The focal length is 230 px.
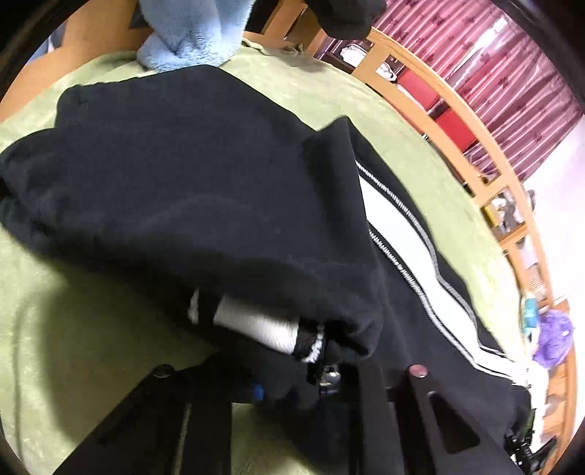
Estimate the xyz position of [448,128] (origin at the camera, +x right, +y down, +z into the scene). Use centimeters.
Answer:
(127.8, -101.4, 125.9)

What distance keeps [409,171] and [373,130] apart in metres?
0.111

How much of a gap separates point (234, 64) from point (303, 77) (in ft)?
0.596

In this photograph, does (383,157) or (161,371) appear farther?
(383,157)

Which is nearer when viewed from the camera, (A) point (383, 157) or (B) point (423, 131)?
(A) point (383, 157)

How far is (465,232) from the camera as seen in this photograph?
16.24 inches

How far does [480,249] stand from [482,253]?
0.051 feet

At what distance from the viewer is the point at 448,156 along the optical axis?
0.618 meters

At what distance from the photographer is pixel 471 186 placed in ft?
2.060

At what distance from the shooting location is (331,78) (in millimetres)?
489

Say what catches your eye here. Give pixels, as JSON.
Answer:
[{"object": "pants", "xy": [205, 190]}]

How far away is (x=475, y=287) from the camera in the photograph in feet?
0.999

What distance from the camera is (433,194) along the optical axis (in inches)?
14.99

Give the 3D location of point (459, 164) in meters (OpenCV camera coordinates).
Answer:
(0.633, -0.334, 0.610)

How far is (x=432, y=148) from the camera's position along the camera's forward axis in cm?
61.5

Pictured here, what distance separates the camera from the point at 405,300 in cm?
17.6

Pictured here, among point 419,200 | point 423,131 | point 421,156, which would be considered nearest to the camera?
point 419,200

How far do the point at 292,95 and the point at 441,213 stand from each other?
1.108 ft
